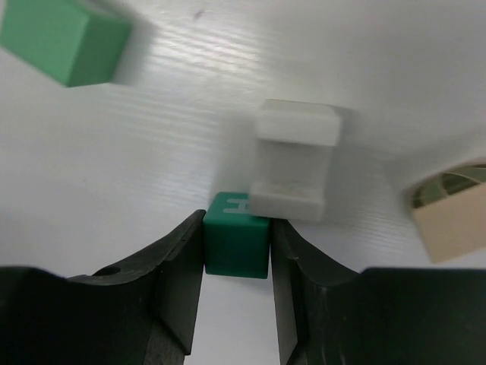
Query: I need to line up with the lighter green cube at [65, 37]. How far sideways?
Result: Just about 6.0 cm to the left.
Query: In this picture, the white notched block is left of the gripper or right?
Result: Confirmed: right.
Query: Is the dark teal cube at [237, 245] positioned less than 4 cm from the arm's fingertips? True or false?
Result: true
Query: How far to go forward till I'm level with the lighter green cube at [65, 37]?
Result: Estimated 2.4 cm.
